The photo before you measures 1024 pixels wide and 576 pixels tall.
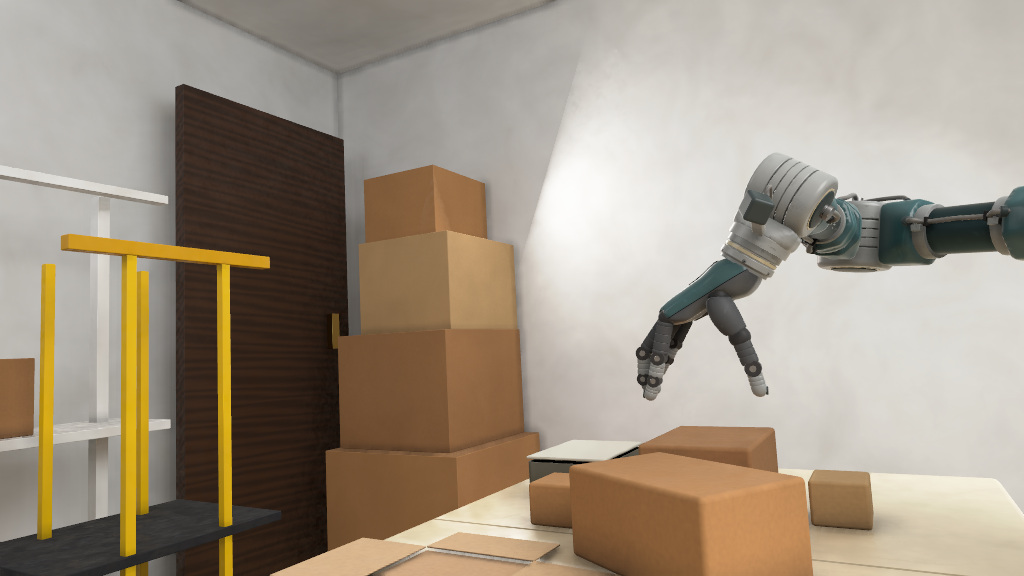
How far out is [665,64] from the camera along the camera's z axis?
2909 mm

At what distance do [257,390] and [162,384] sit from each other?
0.386 metres

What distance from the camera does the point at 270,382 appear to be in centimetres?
302.9

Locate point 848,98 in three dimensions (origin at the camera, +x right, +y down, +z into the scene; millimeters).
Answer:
(1311, -738, 2535)

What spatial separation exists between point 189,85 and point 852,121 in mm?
2900

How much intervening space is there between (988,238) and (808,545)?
45.5 centimetres

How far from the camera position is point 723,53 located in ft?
9.133

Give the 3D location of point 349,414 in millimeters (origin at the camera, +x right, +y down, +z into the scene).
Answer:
(-723, 563, 2897)

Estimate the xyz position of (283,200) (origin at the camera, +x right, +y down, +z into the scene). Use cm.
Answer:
(-112.0, -42.9, 319.0)

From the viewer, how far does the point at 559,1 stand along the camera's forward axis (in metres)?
3.193

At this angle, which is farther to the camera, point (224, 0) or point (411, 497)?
point (224, 0)

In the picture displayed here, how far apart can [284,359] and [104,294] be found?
988 mm

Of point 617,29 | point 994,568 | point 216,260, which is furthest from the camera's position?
point 617,29

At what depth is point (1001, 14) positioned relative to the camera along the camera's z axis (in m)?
2.306

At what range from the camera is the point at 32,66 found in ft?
8.141

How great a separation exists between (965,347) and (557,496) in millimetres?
2189

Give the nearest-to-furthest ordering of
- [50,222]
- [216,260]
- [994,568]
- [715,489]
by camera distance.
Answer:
[715,489]
[994,568]
[216,260]
[50,222]

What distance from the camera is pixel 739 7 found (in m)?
2.761

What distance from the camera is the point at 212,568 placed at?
106.10 inches

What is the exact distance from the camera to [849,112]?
2530 millimetres

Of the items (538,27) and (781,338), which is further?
(538,27)

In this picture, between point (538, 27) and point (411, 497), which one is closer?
point (411, 497)

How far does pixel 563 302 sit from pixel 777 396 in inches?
40.20
